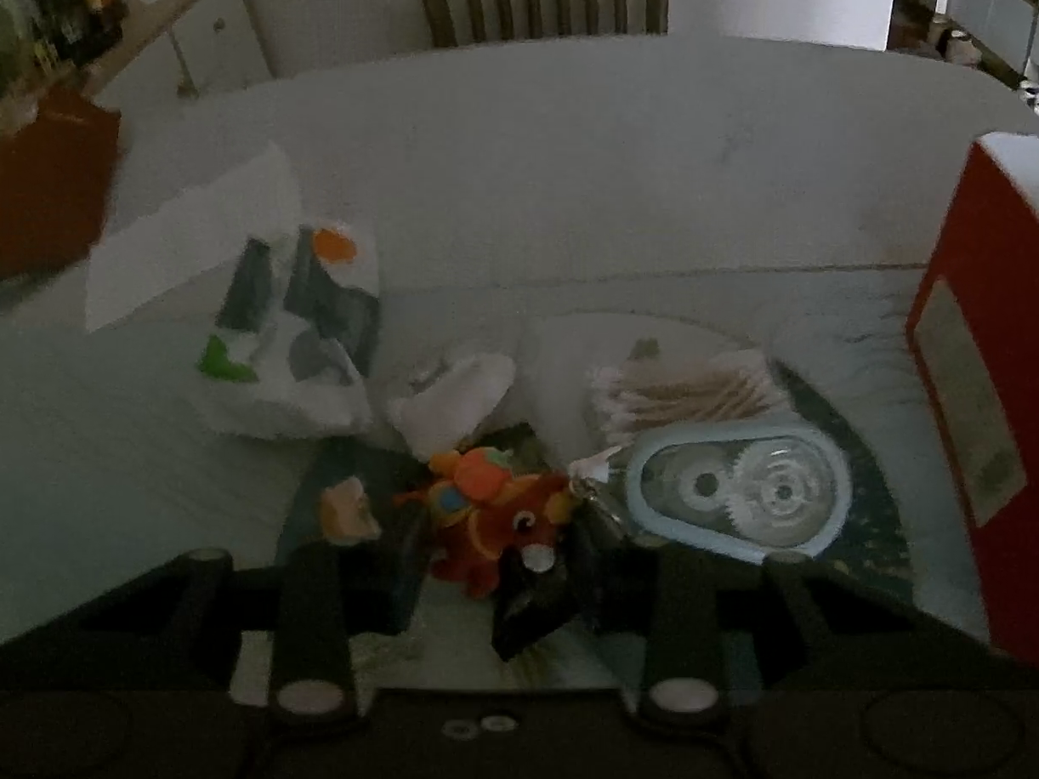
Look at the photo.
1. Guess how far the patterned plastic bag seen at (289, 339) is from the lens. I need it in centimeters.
~23.8 cm
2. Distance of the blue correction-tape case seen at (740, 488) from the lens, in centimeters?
~19.7 cm
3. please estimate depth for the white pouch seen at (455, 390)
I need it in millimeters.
~233 mm
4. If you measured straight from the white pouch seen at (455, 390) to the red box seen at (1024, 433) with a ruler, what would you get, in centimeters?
~20.7 cm
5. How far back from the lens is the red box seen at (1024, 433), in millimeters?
~157 mm
